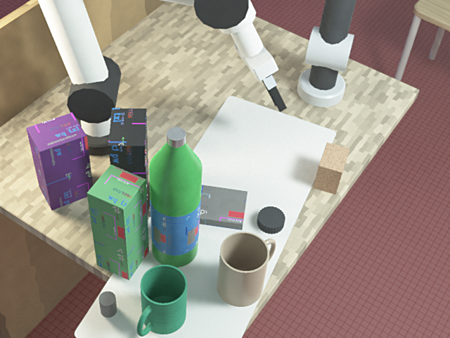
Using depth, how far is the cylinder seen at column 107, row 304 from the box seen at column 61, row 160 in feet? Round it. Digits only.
1
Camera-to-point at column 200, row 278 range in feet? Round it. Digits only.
4
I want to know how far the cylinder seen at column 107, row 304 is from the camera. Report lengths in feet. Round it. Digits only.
4
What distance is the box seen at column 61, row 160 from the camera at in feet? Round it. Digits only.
4
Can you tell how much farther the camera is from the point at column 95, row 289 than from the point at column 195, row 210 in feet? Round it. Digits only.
3
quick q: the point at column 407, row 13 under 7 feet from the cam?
No.
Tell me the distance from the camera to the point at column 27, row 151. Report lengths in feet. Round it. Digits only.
5
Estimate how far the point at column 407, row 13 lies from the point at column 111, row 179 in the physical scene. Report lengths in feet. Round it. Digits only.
8
